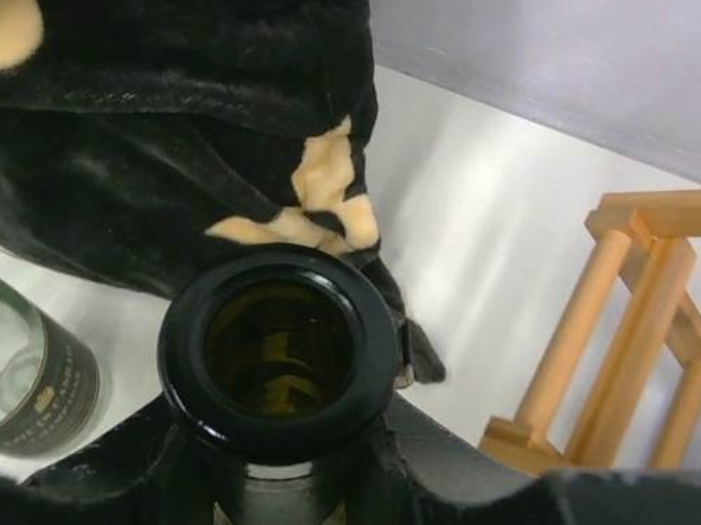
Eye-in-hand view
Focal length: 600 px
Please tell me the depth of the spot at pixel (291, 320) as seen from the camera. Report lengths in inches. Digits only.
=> 4.1
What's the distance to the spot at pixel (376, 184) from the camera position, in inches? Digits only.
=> 17.9
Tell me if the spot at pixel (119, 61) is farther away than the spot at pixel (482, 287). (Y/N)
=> N
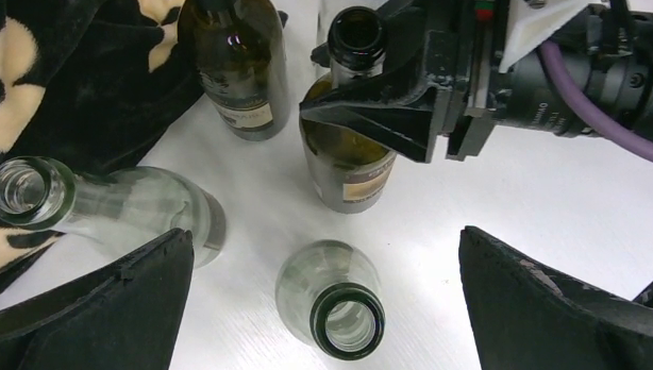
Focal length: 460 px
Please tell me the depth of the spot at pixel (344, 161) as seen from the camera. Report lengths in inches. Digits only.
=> 12.0
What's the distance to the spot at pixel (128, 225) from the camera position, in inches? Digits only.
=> 10.8
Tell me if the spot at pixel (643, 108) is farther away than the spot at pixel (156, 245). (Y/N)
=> Y
